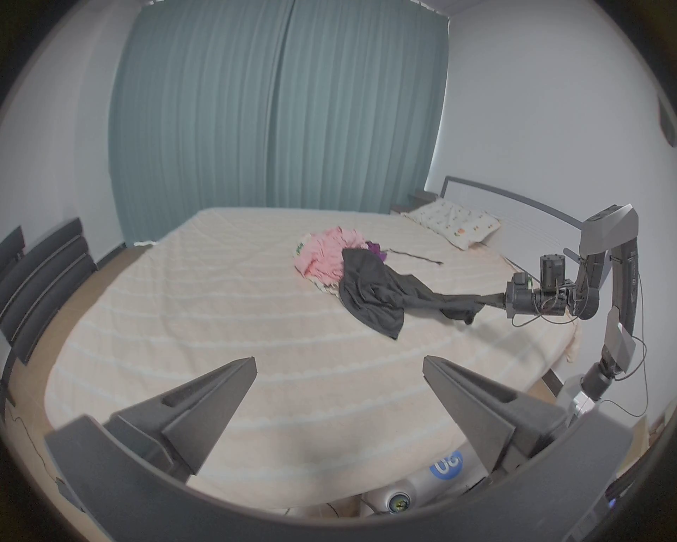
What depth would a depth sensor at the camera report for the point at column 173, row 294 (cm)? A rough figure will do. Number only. 40
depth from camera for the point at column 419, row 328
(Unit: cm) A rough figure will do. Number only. 43
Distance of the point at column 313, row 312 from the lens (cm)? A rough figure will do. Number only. 44
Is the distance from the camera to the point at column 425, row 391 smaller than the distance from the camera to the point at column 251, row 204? Yes
